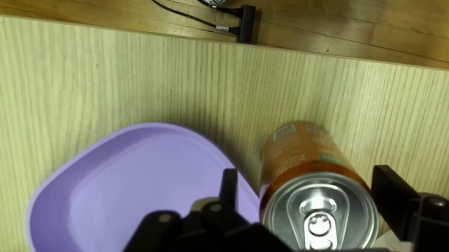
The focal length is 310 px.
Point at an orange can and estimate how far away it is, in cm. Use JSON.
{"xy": [316, 189], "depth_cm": 14.4}
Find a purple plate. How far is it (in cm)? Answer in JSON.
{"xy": [144, 177], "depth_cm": 25.5}
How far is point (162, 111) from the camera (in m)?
0.240
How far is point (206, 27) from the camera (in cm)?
92.5
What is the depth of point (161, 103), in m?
0.238
